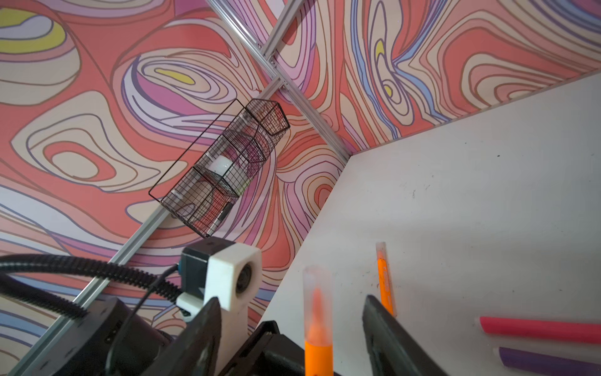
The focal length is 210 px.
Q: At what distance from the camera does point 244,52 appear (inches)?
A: 28.0
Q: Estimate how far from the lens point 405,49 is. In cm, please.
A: 49.4
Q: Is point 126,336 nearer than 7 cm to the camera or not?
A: no
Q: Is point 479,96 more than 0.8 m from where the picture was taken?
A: no
